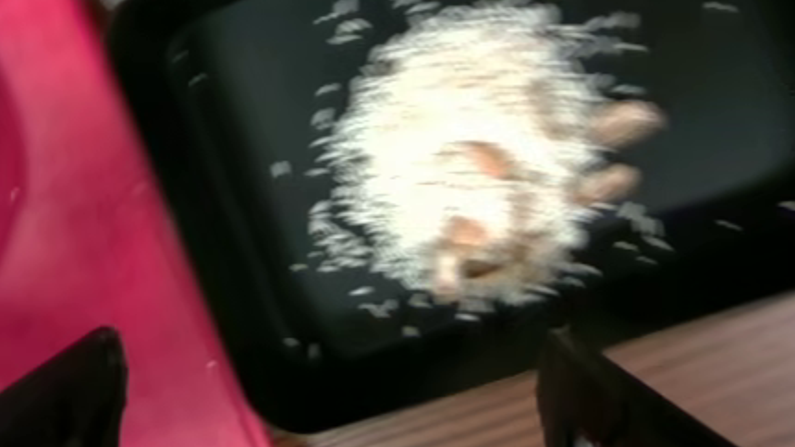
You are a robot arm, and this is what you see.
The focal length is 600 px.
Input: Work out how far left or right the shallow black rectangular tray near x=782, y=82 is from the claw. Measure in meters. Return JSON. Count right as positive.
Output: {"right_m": 0.173}
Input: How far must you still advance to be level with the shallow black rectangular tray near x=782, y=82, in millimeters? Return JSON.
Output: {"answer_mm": 145}
